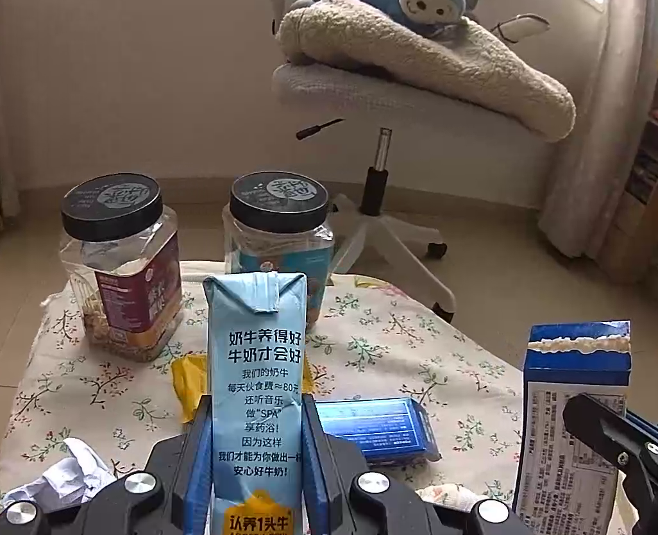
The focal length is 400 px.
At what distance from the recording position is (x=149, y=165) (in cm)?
113.3

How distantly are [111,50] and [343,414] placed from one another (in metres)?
1.132

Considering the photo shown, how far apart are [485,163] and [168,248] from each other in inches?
53.75

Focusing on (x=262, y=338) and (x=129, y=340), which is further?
(x=129, y=340)

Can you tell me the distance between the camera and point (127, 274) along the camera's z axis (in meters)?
0.298

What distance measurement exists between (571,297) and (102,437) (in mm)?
1390

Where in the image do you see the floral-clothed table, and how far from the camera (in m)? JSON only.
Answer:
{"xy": [400, 349], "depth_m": 0.436}

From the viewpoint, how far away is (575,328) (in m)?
0.156

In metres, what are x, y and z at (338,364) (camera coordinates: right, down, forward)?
(0.012, 0.100, 0.406)

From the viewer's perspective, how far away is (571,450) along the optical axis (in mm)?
139

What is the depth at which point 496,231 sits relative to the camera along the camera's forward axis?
4.826ft

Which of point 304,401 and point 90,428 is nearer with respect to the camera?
point 304,401

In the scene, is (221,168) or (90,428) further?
(221,168)

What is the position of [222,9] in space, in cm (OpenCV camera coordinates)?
(-25.9, -74.4, 92.5)

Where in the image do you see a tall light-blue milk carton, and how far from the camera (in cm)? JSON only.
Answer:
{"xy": [256, 375], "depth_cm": 10.5}

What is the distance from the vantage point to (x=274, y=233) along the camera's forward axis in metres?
0.343

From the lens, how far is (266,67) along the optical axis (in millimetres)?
1061

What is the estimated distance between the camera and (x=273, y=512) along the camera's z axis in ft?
0.293

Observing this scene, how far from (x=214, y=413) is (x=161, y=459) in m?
0.023
